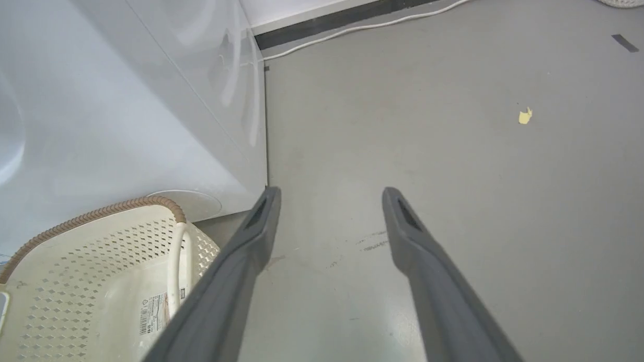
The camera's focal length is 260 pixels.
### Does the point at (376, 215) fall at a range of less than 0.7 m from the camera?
Yes.

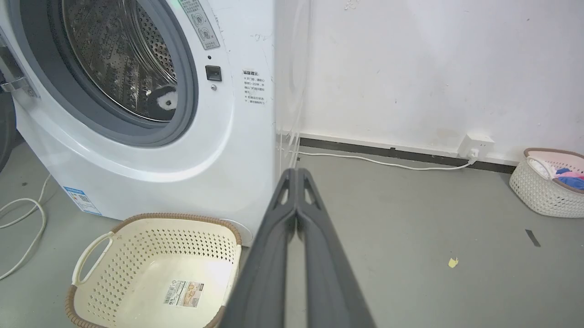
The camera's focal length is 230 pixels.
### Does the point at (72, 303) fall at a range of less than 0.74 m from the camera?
Yes.

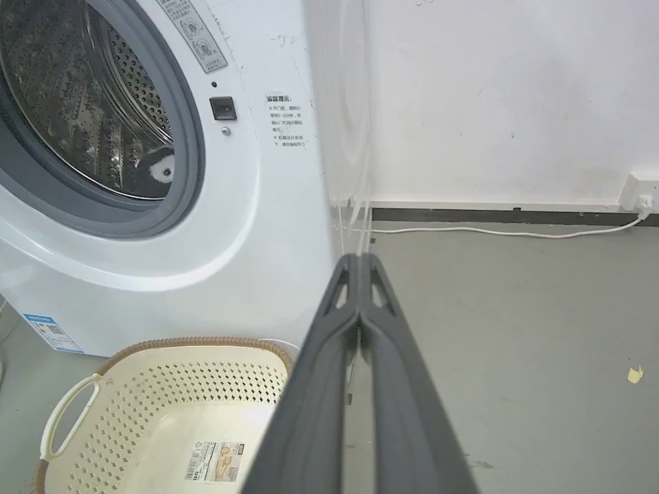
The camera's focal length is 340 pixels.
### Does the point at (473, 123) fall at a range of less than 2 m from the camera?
Yes.

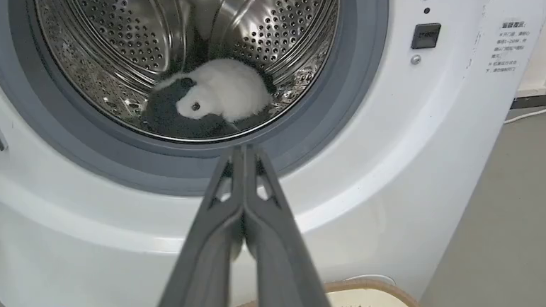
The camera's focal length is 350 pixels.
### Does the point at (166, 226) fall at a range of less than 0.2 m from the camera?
No.

